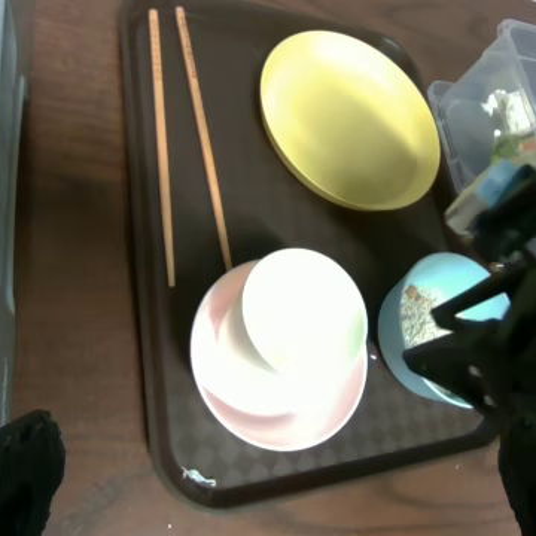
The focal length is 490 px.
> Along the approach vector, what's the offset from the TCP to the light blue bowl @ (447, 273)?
27.9 cm
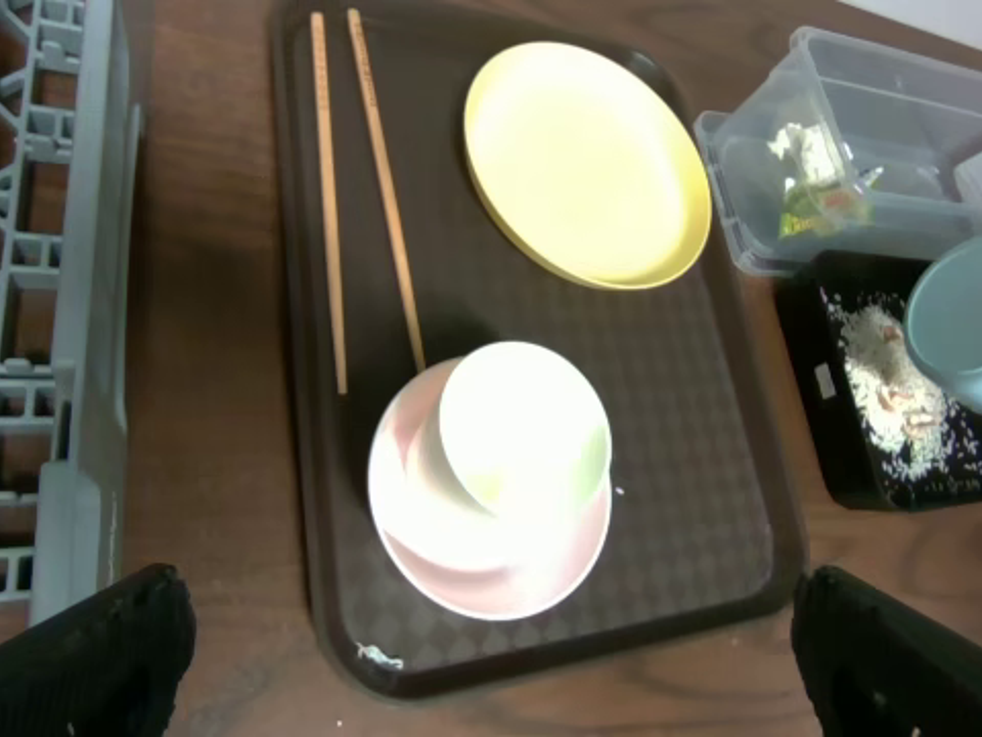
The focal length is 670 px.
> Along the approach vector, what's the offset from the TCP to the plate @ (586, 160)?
39.7 cm
